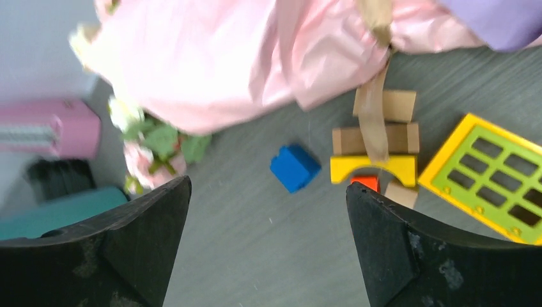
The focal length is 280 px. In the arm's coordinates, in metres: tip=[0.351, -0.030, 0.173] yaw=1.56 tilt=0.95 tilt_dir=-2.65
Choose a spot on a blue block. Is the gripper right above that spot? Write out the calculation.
Blue block: at (294, 166)
Spot straight below the gripper: (349, 162)
Offset right in the picture ≈ -0.056 m
Offset up in the picture ≈ -0.007 m
Picture right, in the arm's axes = (cos(yaw), sin(yaw)) = (cos(1.56), sin(1.56)) = (0.011, 1.000)
Picture up, in the arm's axes = (-sin(yaw), cos(yaw)) = (-1.000, 0.011)
Move = offset right × picture right + offset up × picture up = -0.056 × (0.011, 1.000) + (-0.007) × (-1.000, 0.011) = (0.006, -0.056) m
New position = tip + move = (0.351, -0.030) + (0.006, -0.056) = (0.357, -0.086) m
Distance to move = √(0.006² + (-0.056)²) = 0.056 m
Lined up (within 0.02 m)? 0.056 ≥ 0.02, so no
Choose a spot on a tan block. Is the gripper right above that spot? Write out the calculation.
Tan block: at (401, 194)
Spot straight below the gripper: (349, 162)
Offset right in the picture ≈ 0.045 m
Offset up in the picture ≈ -0.026 m
Picture right, in the arm's axes = (cos(yaw), sin(yaw)) = (cos(1.56), sin(1.56)) = (0.011, 1.000)
Picture up, in the arm's axes = (-sin(yaw), cos(yaw)) = (-1.000, 0.011)
Move = offset right × picture right + offset up × picture up = 0.045 × (0.011, 1.000) + (-0.026) × (-1.000, 0.011) = (0.026, 0.045) m
New position = tip + move = (0.351, -0.030) + (0.026, 0.045) = (0.377, 0.015) m
Distance to move = √(0.026² + 0.045²) = 0.052 m
Lined up (within 0.02 m)? 0.052 ≥ 0.02, so no
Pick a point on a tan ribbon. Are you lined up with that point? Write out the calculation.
Tan ribbon: at (375, 18)
Spot straight below the gripper: (349, 162)
Offset right in the picture ≈ 0.029 m
Offset up in the picture ≈ 0.114 m
Picture right, in the arm's axes = (cos(yaw), sin(yaw)) = (cos(1.56), sin(1.56)) = (0.011, 1.000)
Picture up, in the arm's axes = (-sin(yaw), cos(yaw)) = (-1.000, 0.011)
Move = offset right × picture right + offset up × picture up = 0.029 × (0.011, 1.000) + 0.114 × (-1.000, 0.011) = (-0.114, 0.030) m
New position = tip + move = (0.351, -0.030) + (-0.114, 0.030) = (0.237, 0.000) m
Distance to move = √((-0.114)² + 0.030²) = 0.118 m
Lined up (within 0.02 m)? 0.118 ≥ 0.02, so no
